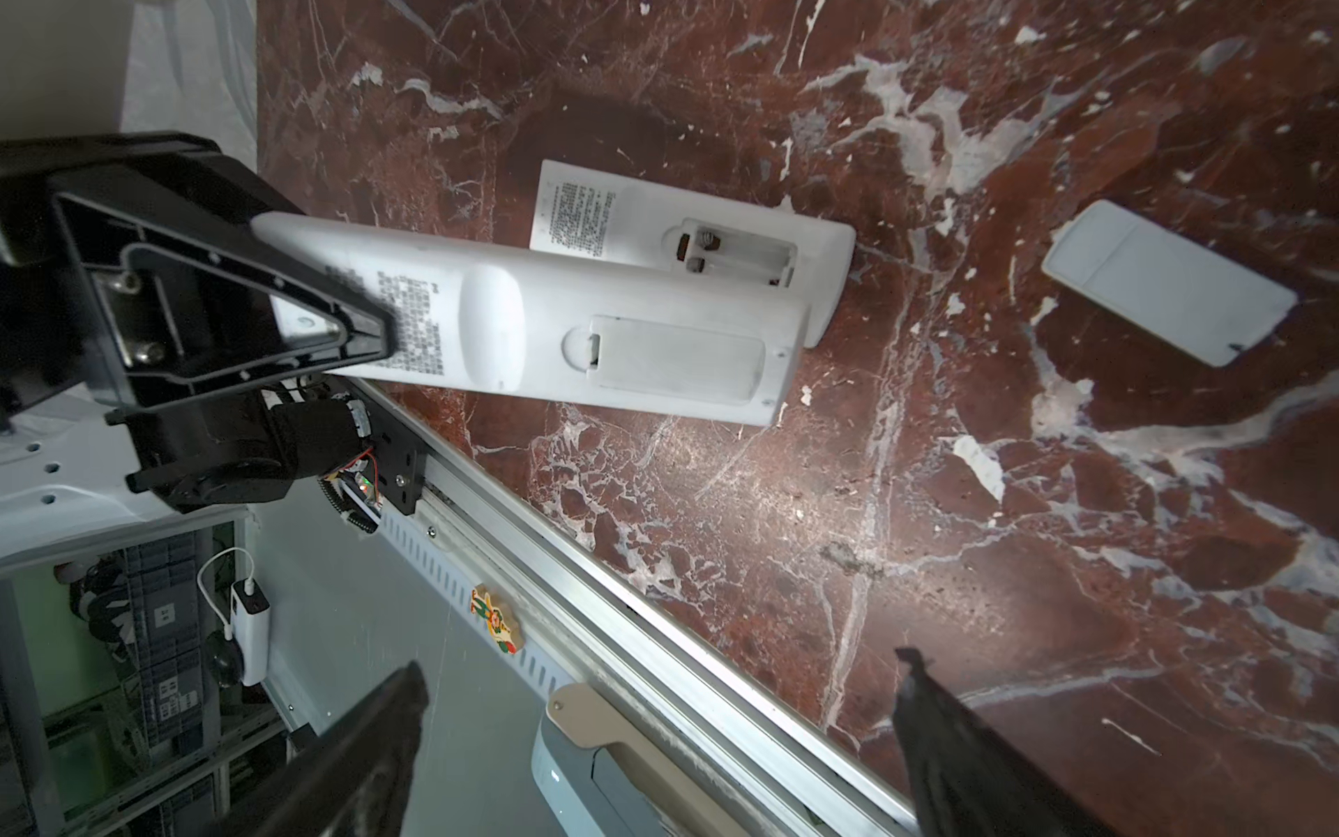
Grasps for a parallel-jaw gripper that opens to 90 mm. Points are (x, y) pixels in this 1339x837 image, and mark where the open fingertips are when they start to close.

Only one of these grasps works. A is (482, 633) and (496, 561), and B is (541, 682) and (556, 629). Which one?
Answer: A

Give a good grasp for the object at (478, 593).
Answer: [[492, 568], [514, 663]]

